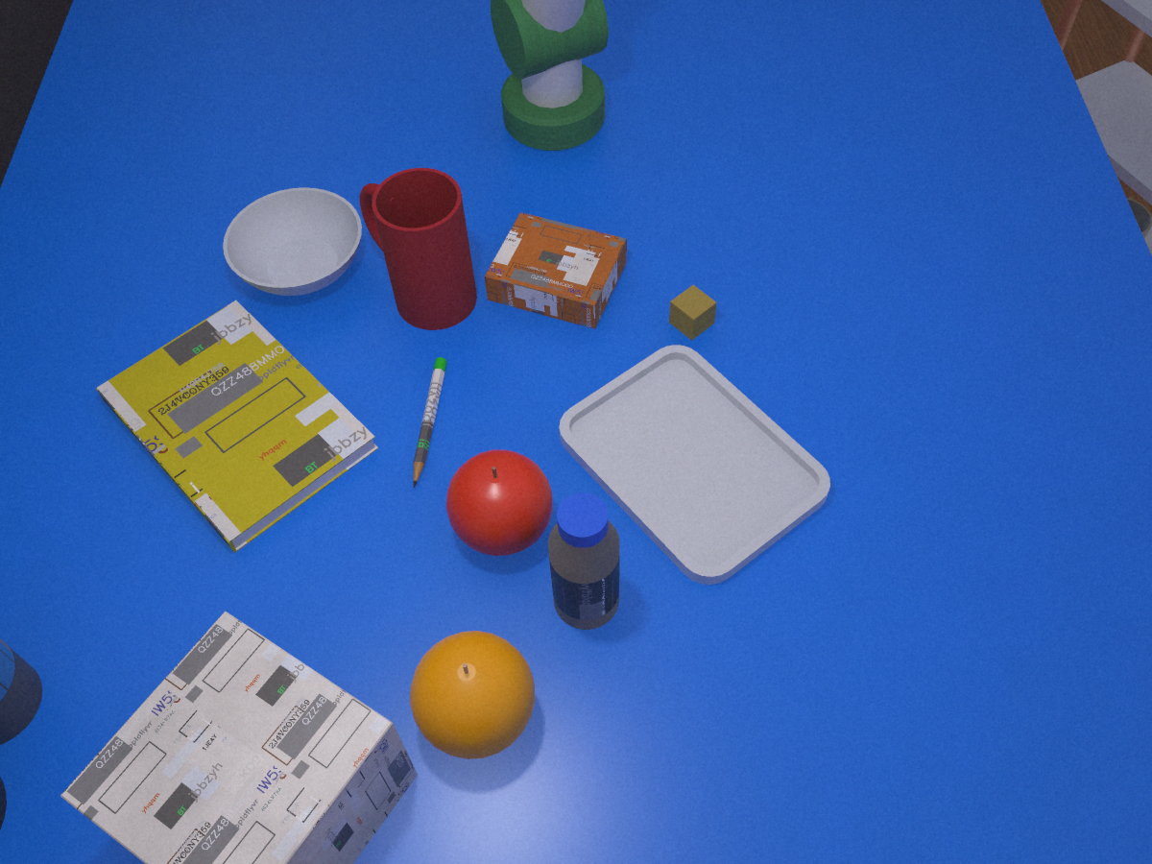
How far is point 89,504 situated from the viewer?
0.79 m

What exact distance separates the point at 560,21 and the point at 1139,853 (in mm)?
711

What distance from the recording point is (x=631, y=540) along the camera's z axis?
760 millimetres

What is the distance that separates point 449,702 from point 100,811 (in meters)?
0.19

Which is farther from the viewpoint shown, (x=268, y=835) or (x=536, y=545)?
(x=536, y=545)

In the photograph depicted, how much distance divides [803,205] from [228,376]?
492 millimetres

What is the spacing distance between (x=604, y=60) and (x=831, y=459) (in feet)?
1.59

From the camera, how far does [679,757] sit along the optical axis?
674 millimetres

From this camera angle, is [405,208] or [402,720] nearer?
[402,720]

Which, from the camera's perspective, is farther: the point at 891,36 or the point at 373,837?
the point at 891,36

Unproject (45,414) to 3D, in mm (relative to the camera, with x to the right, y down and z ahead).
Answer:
(-403, -13, 836)

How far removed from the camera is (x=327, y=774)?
22.88 inches

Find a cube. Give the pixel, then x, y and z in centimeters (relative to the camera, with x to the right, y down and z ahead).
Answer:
(692, 312), at (8.9, -9.1, 84.2)

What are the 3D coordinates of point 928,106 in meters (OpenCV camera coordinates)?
(0.322, -0.298, 1.006)

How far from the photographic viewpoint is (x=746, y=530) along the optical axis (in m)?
0.76

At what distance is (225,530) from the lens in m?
0.76

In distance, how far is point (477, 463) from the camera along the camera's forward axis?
28.55 inches

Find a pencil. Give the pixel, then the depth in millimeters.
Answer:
[428, 418], 813 millimeters

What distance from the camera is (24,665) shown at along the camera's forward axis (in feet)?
2.28
